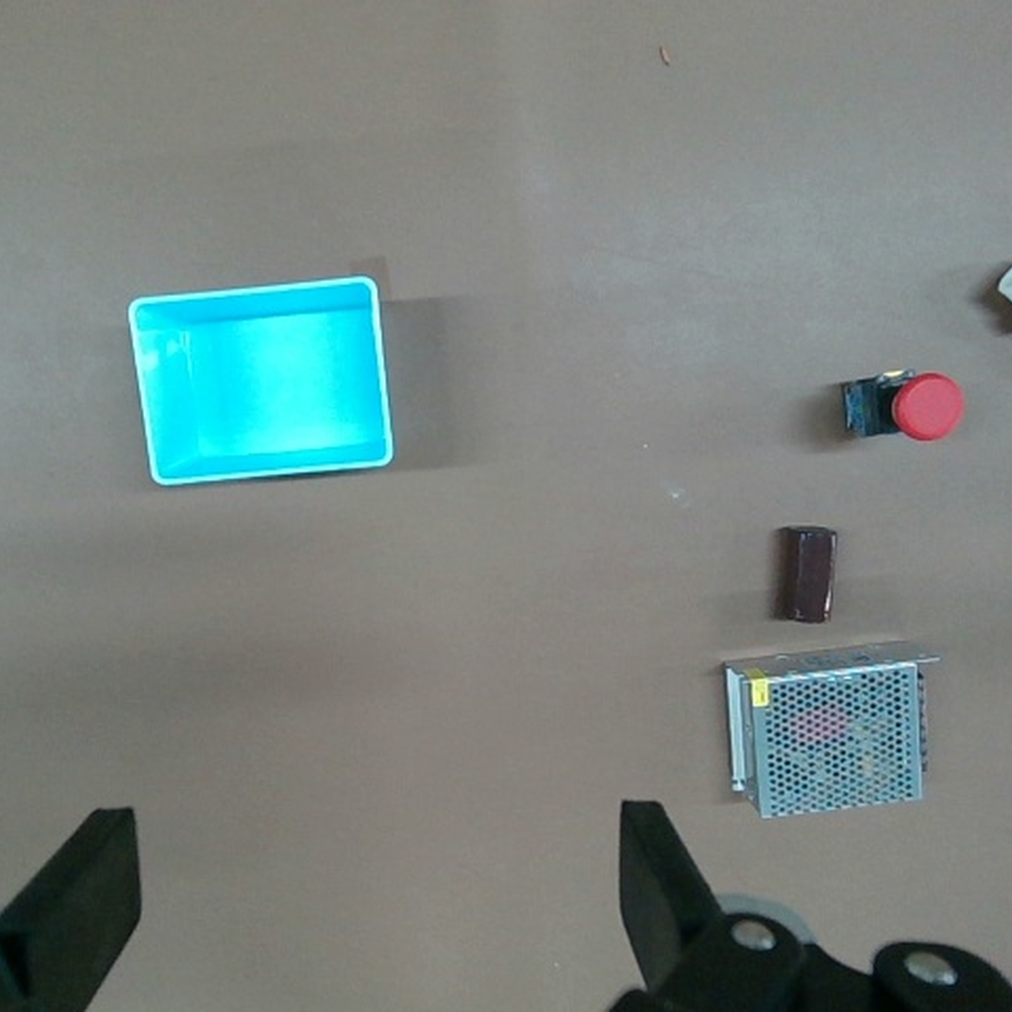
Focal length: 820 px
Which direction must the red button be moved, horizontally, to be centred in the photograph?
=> left
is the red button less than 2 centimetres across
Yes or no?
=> No
